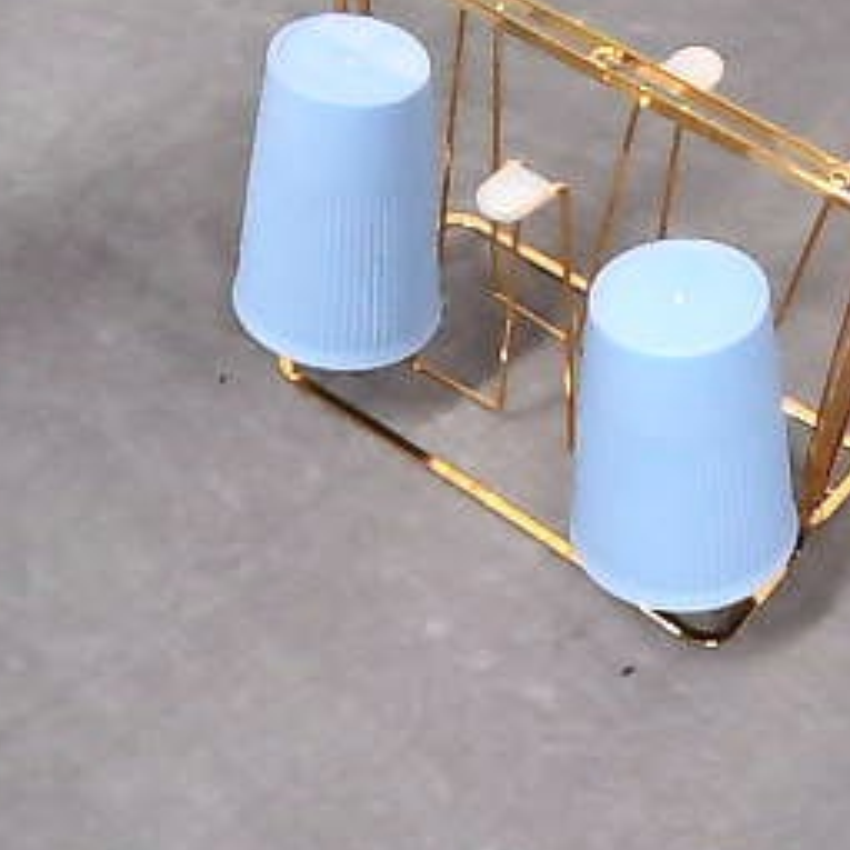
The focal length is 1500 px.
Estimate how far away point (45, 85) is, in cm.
71.7
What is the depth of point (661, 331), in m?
0.454
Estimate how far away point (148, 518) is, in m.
0.581
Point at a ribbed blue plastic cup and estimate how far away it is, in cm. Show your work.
Position in the image: (335, 265)
Edges: (338, 15), (338, 368)
Size in pixels = 368 - 15 = 353 px
Real size ≈ 11.9 cm
Distance = focal length × real size / size in pixels = 1500 × 11.9 / 353 = 50.6 cm
